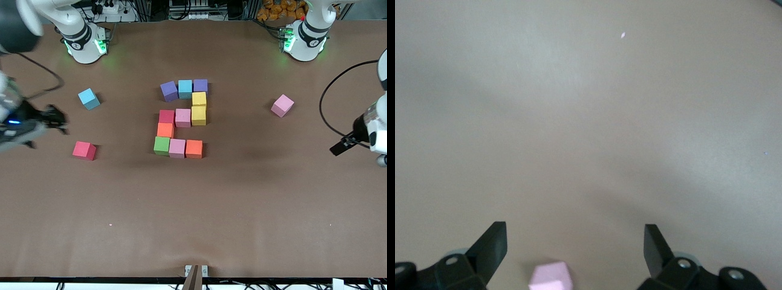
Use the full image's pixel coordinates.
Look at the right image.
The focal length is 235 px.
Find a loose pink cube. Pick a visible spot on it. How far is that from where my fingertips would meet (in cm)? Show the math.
Where the fingertips would meet: at (575, 236), depth ≈ 16.4 cm
Loose pink cube: at (549, 276), depth ≈ 47.1 cm
Ahead = object depth − fingertip depth = 47.1 − 16.4 = 30.7 cm
Right of the fingertips ≈ -7.2 cm
Down from the fingertips ≈ 20.0 cm
Straight-line distance = √(ahead² + right² + down²) = √(30.7² + (-7.2)² + 20.0²) = 37.3 cm
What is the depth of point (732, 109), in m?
0.445
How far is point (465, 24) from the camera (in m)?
0.440
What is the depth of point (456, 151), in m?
0.480
